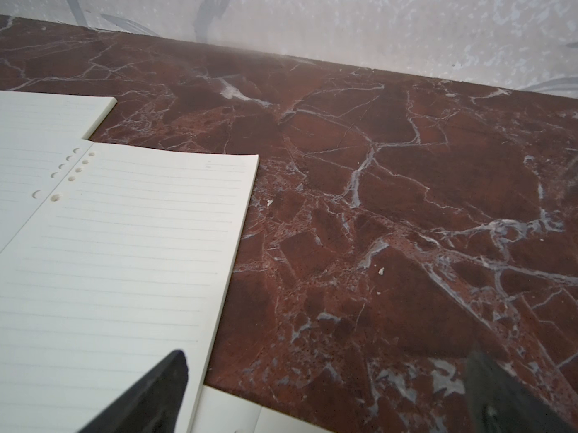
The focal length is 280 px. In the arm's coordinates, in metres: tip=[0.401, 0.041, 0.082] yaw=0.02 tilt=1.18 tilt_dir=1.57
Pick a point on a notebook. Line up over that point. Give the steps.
Notebook: pixel (3, 112)
Going straight down, the gripper lands at: (321, 399)
Offset right in the image ≈ -0.325 m
Offset up in the image ≈ 0.222 m
Image right, in the arm's axes = (cos(yaw), sin(yaw)) = (cos(0.02), sin(0.02)) = (1.000, 0.020)
Image up, in the arm's axes = (-sin(yaw), cos(yaw)) = (-0.020, 1.000)
Move = offset right * image right + offset up * image up = -0.325 * (1.000, 0.020) + 0.222 * (-0.020, 1.000) = (-0.329, 0.215) m
New position = tip + move = (0.401, 0.041) + (-0.329, 0.215) = (0.072, 0.256) m
Length of the move = sqrt((-0.329)^2 + 0.215^2) = 0.393 m
Lined up before the move (within 0.02 m)? 0.393 >= 0.02, so no
